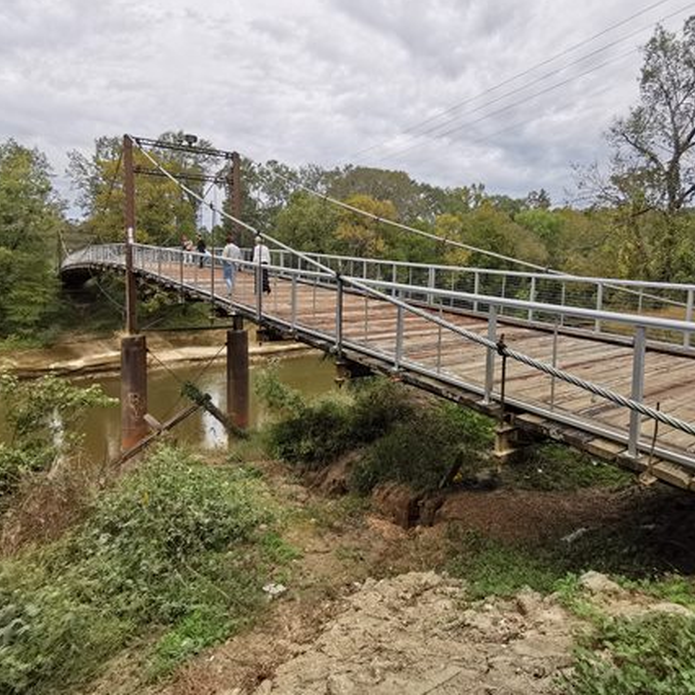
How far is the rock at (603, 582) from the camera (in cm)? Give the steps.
Endpoints: (580, 584), (619, 585)
True size ~ 23.1 cm
Size in pixels = sqrt((619 - 580)**2 + (585 - 584)**2) = 39 px
Focal length ~ 500 px
Depth = focal length * true size / size in pixels = 500 * 23.1 / 39 = 296.2 cm
